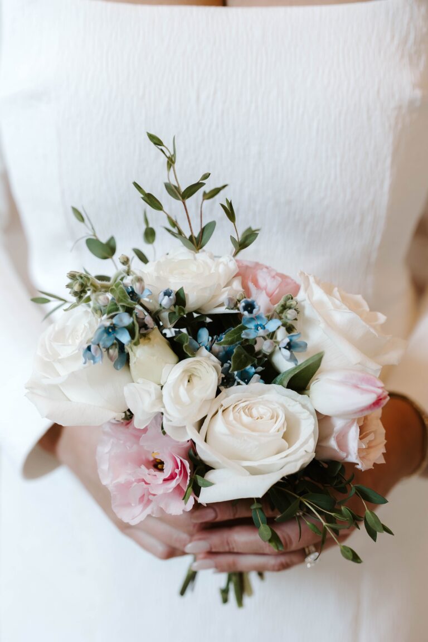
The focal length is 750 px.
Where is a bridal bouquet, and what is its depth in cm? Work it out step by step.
Position in the image: (219, 381)
Opposite edges: (68, 278), (389, 532)
Size in pixels = sqrt((389 - 68)^2 + (532 - 278)^2) = 409 px
Physical size ≈ 26.4 cm
Depth = focal length * physical size / size in pixels = 750 * 26.4 / 409 = 48.4 cm
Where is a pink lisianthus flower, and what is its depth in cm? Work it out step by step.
Position in the image: (143, 470)
Opposite edges: (113, 423), (171, 514)
Size in pixels = sqrt((171 - 113)^2 + (514 - 423)^2) = 108 px
Physical size ≈ 7.3 cm
Depth = focal length * physical size / size in pixels = 750 * 7.3 / 108 = 50.7 cm
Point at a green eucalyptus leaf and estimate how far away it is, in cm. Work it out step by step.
Position in the image: (300, 374)
Opposite edges: (278, 385), (323, 355)
Size in pixels = sqrt((323 - 278)^2 + (385 - 355)^2) = 54 px
Physical size ≈ 3.5 cm
Depth = focal length * physical size / size in pixels = 750 * 3.5 / 54 = 48.6 cm
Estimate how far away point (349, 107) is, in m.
0.660
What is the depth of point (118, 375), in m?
0.485
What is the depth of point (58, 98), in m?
0.662
